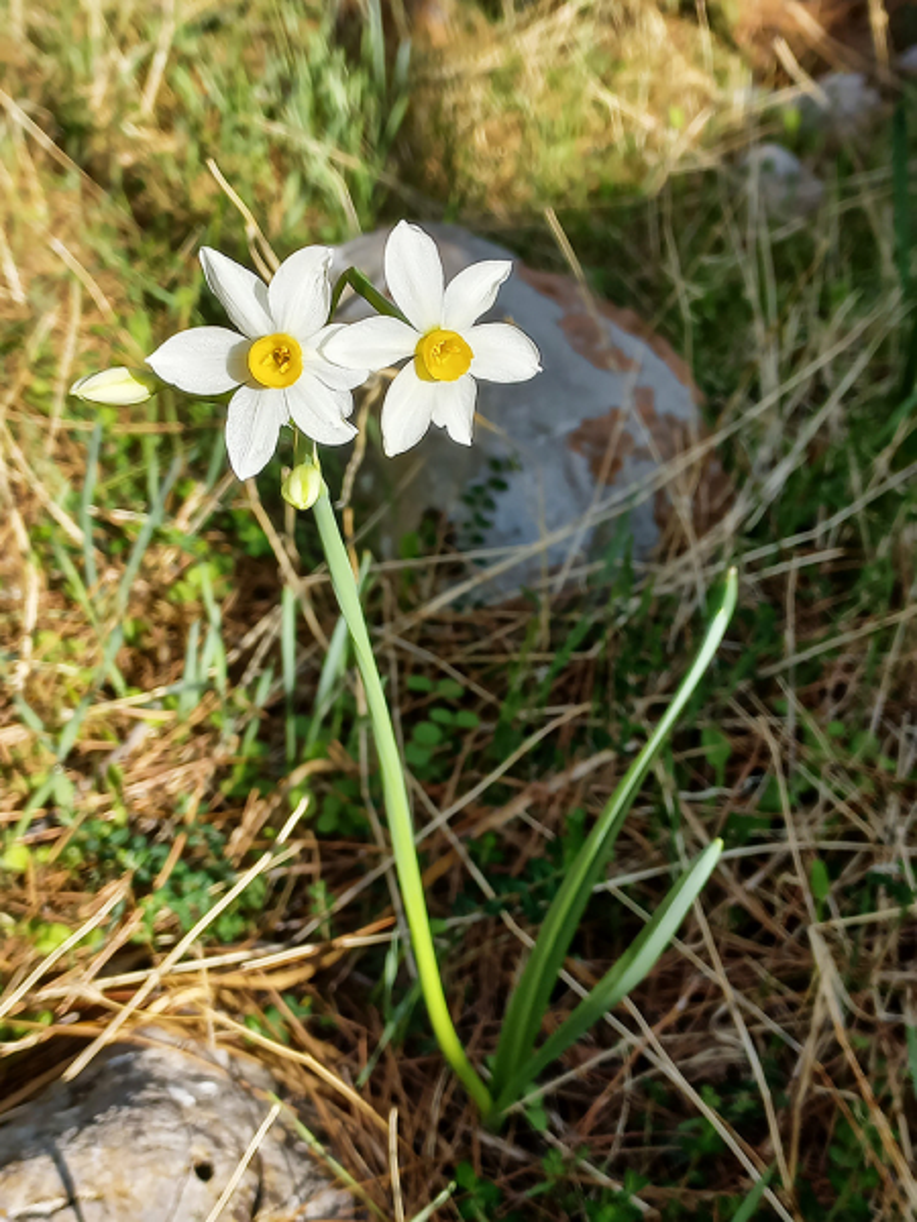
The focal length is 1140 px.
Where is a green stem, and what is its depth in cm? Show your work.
Position in the image: (394, 807)
Endpoints: (339, 282), (486, 1113)
Apparent size = sqrt((486 - 339)^2 + (1113 - 282)^2) = 844 px
Actual size ≈ 18.5 cm
Distance = focal length * actual size / apparent size = 1140 * 18.5 / 844 = 25.0 cm
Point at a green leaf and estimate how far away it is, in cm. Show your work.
Position in the image: (591, 874)
Endpoints: (494, 1094), (734, 573)
Apparent size = sqrt((734 - 494)^2 + (1094 - 573)^2) = 574 px
Actual size ≈ 14.1 cm
Distance = focal length * actual size / apparent size = 1140 * 14.1 / 574 = 28.0 cm
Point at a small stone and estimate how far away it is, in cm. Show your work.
Position in the image: (545, 428)
Endpoints: (459, 229), (598, 554)
Apparent size = sqrt((598 - 459)^2 + (554 - 229)^2) = 353 px
Actual size ≈ 13.8 cm
Distance = focal length * actual size / apparent size = 1140 * 13.8 / 353 = 44.6 cm
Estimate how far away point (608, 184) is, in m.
0.622
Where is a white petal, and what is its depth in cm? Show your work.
Position in the image: (414, 275)
Endpoints: (402, 220), (426, 330)
Apparent size = sqrt((426 - 402)^2 + (330 - 220)^2) = 113 px
Actual size ≈ 2.1 cm
Distance = focal length * actual size / apparent size = 1140 * 2.1 / 113 = 21.2 cm
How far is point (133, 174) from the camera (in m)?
0.550
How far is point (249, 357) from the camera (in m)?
0.204
